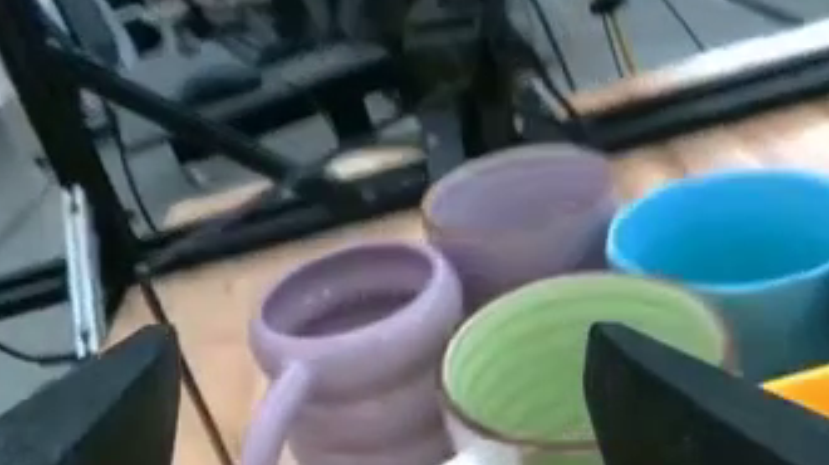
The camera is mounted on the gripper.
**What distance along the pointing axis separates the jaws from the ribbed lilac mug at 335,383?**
16.5 centimeters

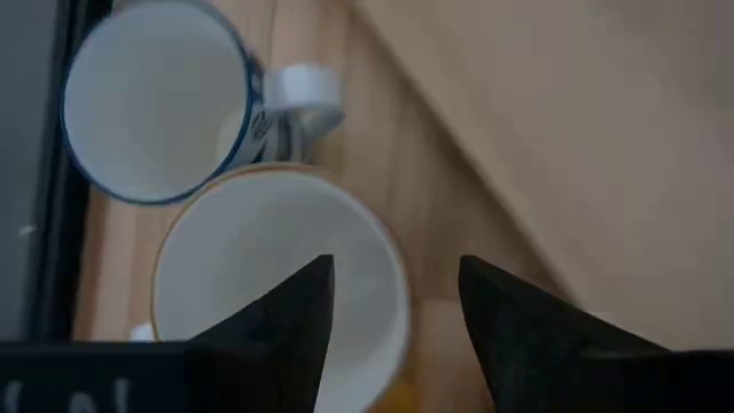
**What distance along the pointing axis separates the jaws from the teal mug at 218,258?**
1.5 centimeters

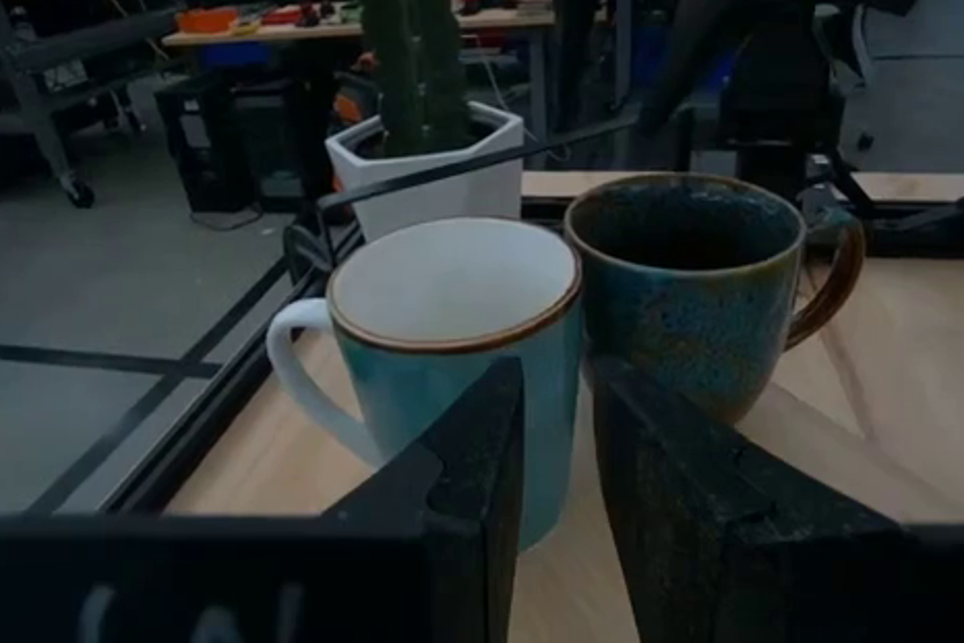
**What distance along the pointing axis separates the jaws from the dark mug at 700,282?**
14.1 centimeters

